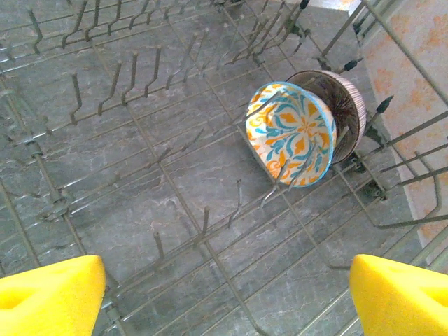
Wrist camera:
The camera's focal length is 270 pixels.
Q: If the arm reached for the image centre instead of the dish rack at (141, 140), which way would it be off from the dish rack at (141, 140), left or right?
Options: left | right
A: right
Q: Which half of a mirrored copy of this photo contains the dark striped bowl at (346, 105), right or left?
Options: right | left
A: left
